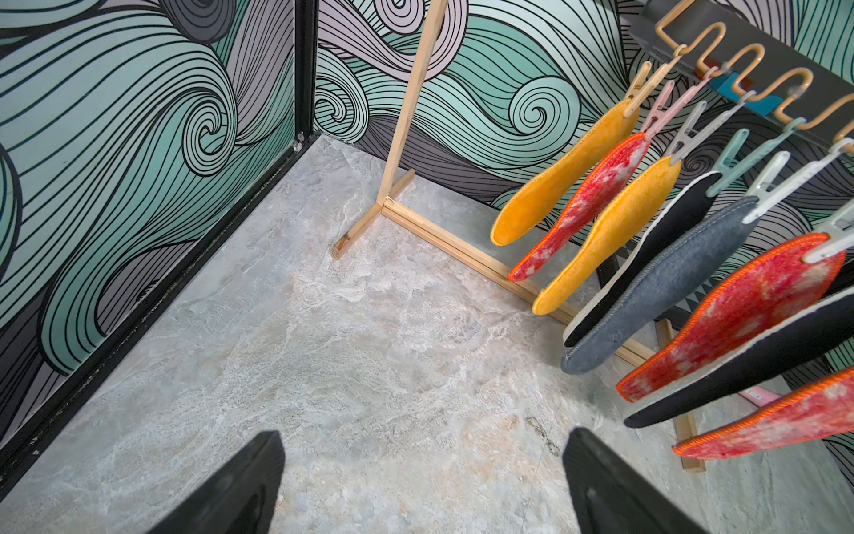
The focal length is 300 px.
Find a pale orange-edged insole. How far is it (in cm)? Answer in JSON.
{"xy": [638, 201], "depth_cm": 34.2}
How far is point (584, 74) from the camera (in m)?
0.520
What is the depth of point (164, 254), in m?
0.383
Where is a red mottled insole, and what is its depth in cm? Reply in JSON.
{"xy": [713, 334], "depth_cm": 30.8}
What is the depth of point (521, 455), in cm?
37.2
